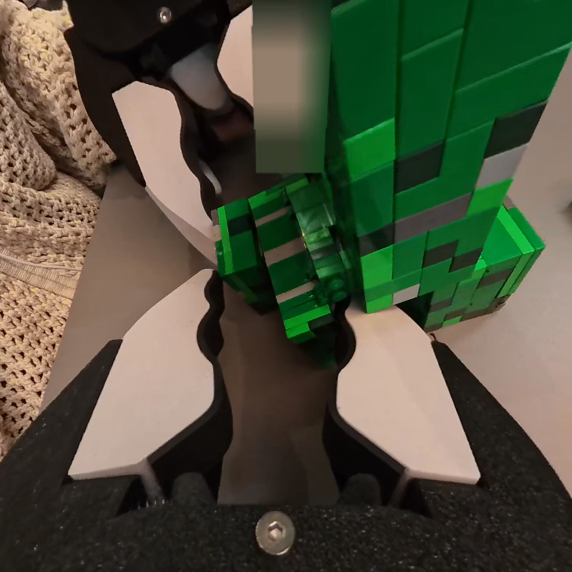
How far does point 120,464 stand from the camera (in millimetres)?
60

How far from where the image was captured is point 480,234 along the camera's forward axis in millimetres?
83

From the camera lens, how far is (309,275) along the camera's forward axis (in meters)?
0.114

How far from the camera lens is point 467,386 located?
0.078 meters

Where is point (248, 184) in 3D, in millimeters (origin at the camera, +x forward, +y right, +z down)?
(215, -24, -63)

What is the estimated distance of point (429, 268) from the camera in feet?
0.295

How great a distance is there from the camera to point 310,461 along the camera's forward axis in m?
0.133

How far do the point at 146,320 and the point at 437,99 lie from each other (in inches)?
3.42

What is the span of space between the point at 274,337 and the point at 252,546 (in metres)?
0.117

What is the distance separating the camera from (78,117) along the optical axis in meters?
0.256

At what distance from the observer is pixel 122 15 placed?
0.461 feet

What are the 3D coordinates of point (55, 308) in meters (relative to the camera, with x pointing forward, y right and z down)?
(0.241, -0.169, 0.018)

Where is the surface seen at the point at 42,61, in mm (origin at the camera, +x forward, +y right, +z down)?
(259, -185, -168)

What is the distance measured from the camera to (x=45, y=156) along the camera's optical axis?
11.03 inches
